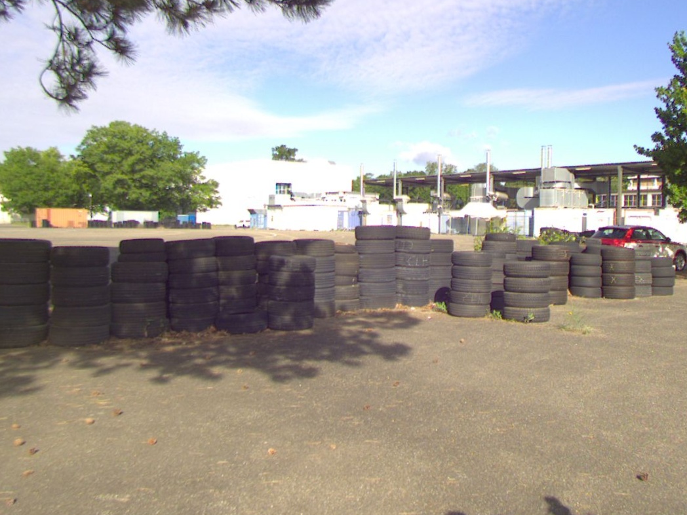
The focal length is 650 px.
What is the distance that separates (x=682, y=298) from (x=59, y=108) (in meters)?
11.2

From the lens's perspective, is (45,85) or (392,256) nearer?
(45,85)

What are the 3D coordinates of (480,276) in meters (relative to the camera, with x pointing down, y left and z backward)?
(0.26, -2.04, -9.53)

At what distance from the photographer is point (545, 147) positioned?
210 feet

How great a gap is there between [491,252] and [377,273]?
1.95m

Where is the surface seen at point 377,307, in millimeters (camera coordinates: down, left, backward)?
(756, -556, -10312)

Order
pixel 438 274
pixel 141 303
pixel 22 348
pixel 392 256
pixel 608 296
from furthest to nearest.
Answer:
pixel 608 296
pixel 438 274
pixel 392 256
pixel 141 303
pixel 22 348

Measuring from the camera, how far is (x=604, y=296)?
41.7ft

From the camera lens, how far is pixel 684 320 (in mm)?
9456

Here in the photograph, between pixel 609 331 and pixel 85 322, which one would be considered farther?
pixel 609 331

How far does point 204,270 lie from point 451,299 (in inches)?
150

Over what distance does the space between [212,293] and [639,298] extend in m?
8.51

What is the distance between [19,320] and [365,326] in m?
4.07

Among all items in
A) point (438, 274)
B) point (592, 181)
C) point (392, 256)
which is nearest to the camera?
point (392, 256)

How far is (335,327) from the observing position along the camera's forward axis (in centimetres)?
851

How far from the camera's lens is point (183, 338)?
7935 mm

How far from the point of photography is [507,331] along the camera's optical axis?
320 inches

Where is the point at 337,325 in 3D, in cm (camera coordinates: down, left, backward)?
(86, 6, -870)

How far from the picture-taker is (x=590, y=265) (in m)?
13.1

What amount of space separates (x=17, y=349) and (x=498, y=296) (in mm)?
6947

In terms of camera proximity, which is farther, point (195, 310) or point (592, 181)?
point (592, 181)

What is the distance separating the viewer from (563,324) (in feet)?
28.2

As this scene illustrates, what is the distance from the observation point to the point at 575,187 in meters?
62.2
